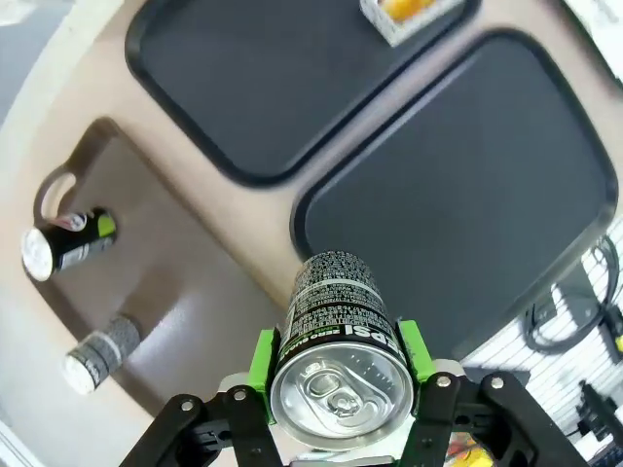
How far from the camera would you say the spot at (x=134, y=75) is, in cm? approx. 33 cm
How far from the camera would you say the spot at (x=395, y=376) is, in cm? approx. 11 cm
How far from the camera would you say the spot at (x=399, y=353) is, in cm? approx. 11 cm
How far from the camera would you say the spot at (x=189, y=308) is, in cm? approx. 40 cm
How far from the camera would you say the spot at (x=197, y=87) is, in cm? approx. 33 cm
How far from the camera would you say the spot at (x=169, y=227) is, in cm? approx. 37 cm
